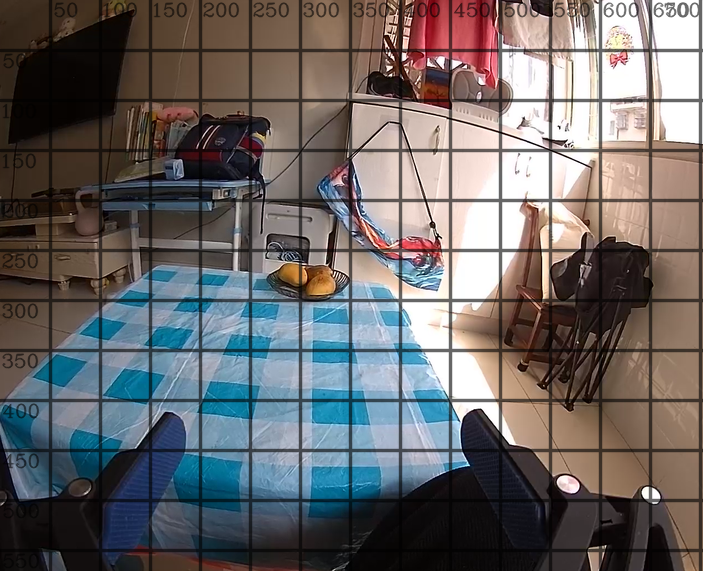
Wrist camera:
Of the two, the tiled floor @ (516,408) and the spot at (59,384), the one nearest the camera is the spot at (59,384).
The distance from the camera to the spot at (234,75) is 1.43 m.
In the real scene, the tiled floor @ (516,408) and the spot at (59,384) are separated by 1.24 m, point to point.
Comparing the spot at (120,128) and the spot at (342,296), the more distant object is the spot at (120,128).
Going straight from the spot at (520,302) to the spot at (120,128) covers 2.34 m.
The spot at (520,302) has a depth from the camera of 1.47 m.
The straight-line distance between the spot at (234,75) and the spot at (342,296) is 1.50 m.
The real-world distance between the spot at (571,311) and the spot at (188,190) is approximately 1.67 m.
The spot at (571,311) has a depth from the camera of 1.21 m.
